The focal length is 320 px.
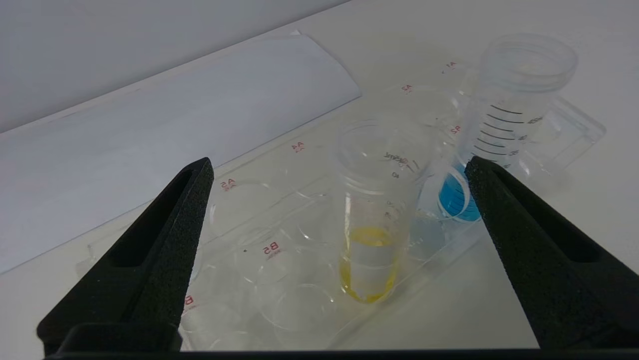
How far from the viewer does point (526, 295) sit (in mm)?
85

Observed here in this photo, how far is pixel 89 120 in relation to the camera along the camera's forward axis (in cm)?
25.0

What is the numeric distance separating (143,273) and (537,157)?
28.2 centimetres

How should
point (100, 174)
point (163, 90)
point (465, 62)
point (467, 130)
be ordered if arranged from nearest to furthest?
point (467, 130), point (100, 174), point (163, 90), point (465, 62)

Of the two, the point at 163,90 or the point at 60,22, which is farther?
the point at 163,90

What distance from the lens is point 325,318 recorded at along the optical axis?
18.4 centimetres

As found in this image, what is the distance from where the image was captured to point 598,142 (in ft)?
0.86

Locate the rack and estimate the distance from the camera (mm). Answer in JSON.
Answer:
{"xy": [574, 133], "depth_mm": 267}

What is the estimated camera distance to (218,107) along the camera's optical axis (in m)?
0.26

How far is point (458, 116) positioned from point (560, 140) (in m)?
0.08

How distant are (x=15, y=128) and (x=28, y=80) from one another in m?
0.04

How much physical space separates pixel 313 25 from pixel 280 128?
0.454 feet

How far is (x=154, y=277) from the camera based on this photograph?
0.07 meters

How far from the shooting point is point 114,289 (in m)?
0.07

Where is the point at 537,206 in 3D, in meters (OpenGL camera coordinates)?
(0.062, -0.008, -0.090)

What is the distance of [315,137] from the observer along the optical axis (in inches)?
9.93

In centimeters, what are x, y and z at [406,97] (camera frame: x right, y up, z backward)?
(7.8, 6.9, -27.9)
